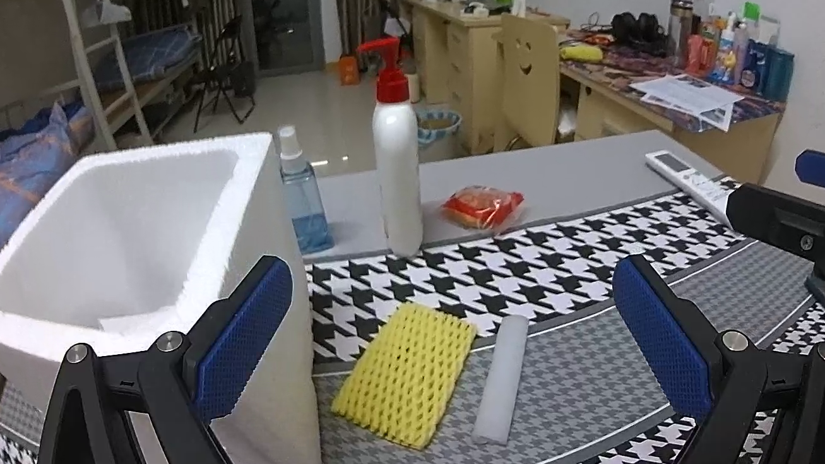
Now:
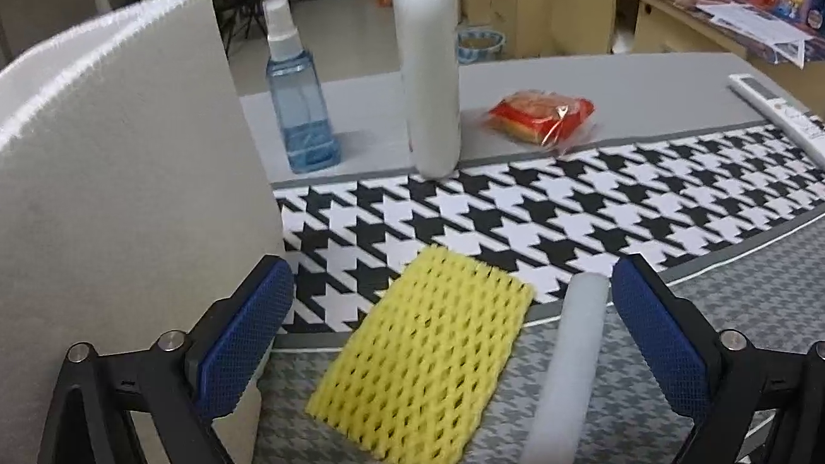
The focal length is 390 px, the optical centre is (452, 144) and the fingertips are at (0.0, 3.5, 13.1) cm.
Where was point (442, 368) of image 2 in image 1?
[418, 377]
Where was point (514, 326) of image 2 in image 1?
[464, 351]
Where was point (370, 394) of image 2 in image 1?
[374, 394]
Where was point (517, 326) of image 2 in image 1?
[466, 350]
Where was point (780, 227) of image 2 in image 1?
[675, 275]
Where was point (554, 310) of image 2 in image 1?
[491, 341]
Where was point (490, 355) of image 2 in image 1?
[449, 368]
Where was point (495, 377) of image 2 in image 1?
[453, 381]
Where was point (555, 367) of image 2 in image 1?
[492, 376]
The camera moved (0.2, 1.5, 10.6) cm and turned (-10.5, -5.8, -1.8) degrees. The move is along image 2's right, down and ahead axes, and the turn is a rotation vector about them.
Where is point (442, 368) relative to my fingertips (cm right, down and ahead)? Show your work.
In image 1: (418, 377)
Lens distortion: too large to triangulate
Depth by eye ~ 15.1 cm
Right of the camera ~ -0.4 cm
Down from the camera ~ 9.8 cm
Offset = (right, down, depth) - fingertips = (-0.4, 9.8, 15.1) - (0.0, 3.5, 13.1) = (-0.4, 6.3, 2.0) cm
Would the fingertips close on that exact spot? no
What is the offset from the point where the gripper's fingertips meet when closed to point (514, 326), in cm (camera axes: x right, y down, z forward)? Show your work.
In image 1: (464, 351)
Lens distortion: too large to triangulate
Depth by eye ~ 16.9 cm
Right of the camera ~ 2.9 cm
Down from the camera ~ 8.6 cm
Offset = (right, down, depth) - fingertips = (2.9, 8.6, 16.9) - (0.0, 3.5, 13.1) = (2.9, 5.1, 3.8) cm
Would the fingertips close on that exact spot? no
